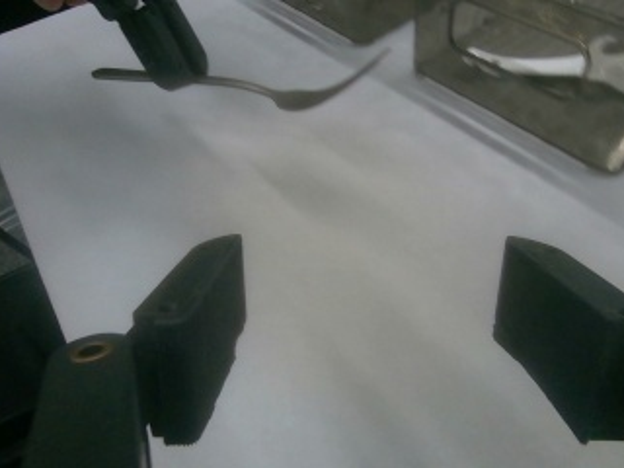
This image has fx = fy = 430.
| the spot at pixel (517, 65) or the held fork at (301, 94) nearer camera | The spot at pixel (517, 65). |
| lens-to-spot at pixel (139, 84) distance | 13.1 inches. |
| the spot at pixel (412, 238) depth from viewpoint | 8.3 inches. |
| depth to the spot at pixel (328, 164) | 9.9 inches. |
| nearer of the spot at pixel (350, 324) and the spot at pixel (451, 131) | The spot at pixel (350, 324). |
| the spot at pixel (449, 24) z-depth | 9.5 inches. |
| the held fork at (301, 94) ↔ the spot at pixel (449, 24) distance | 4.2 inches. |
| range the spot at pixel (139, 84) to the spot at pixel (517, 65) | 10.6 inches. |
